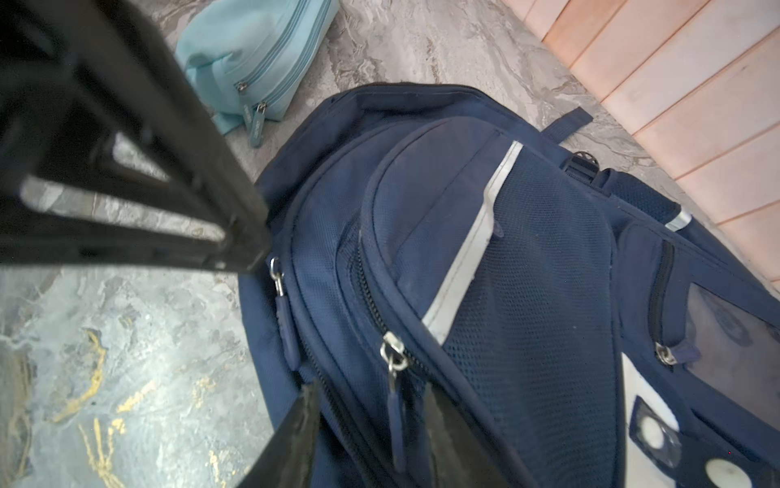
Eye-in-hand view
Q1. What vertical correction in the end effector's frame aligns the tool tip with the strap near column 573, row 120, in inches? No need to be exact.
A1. 2 up

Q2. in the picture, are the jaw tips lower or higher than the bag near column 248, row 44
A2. lower

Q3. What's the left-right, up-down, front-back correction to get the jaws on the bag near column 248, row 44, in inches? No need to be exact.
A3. 4 left / 5 up / 9 forward

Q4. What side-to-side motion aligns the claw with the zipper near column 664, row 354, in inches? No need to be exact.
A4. 8 right

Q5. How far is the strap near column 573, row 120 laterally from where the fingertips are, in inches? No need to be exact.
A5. 11 right

